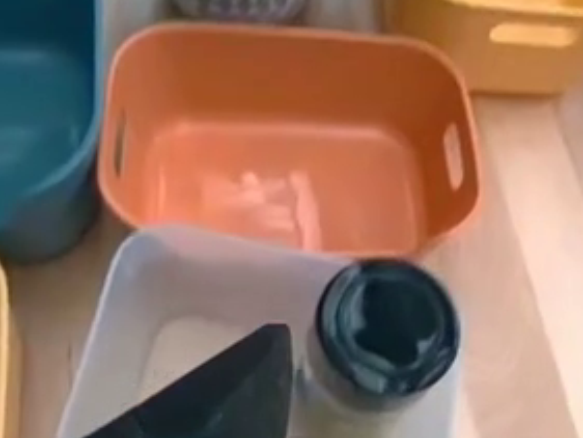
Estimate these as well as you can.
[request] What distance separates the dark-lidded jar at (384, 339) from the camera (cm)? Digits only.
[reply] 19.7
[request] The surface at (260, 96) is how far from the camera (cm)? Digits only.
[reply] 34.0
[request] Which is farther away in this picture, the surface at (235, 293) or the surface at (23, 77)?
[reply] surface at (23, 77)
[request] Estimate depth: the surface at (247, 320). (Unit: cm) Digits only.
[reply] 30.1
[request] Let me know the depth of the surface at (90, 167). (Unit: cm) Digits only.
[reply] 26.5
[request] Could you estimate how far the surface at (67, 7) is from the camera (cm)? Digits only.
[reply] 33.8
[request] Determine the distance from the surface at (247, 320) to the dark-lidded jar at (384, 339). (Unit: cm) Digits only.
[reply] 11.4
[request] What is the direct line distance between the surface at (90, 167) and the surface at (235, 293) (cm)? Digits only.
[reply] 7.5
